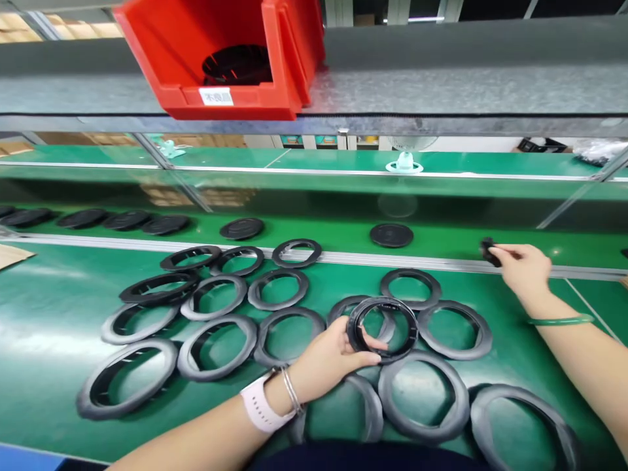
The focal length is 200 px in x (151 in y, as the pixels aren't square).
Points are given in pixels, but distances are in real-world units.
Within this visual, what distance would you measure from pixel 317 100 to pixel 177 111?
178mm

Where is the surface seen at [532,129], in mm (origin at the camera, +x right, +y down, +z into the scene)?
(252, -165, 191)

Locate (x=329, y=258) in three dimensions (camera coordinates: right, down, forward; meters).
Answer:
(0.040, 0.076, 0.503)

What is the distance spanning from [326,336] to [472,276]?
0.338m

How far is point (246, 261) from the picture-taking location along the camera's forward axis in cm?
55.7

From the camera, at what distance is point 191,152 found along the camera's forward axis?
1473 mm

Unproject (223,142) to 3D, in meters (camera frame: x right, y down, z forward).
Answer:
(-0.689, -0.973, 1.791)

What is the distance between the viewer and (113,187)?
1.948m

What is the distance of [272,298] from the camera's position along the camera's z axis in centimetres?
43.8

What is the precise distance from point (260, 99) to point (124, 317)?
0.601m

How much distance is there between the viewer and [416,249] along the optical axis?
0.520 m

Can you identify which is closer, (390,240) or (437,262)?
(437,262)

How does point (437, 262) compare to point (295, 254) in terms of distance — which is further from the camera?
point (295, 254)

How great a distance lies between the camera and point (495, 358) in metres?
0.276

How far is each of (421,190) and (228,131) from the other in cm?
86.9

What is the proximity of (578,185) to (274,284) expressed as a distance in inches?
51.25

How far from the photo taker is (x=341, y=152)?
2.308m

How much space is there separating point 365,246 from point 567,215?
3.798 feet

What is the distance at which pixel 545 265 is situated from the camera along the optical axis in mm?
282

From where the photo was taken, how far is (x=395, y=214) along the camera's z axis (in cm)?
103.8
